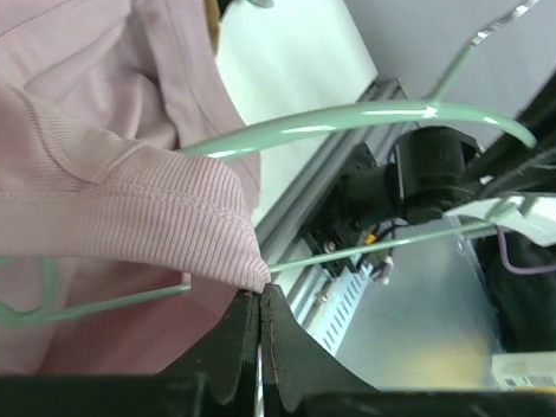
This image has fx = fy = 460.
Pixel (296, 238) is at a depth of 0.466m.
Between pixel (43, 393) and pixel (193, 49), the greater distance from the camera belongs to pixel (193, 49).
Along the camera's viewing axis, pixel (480, 183) is 0.302m out.
Comparing pixel (366, 326) and pixel (331, 8), the smaller distance from the camera belongs to pixel (366, 326).
Looking through the camera, pixel (343, 254) is about 0.500m away.
distance from pixel (296, 238) to pixel (480, 183) is roughly 0.204m
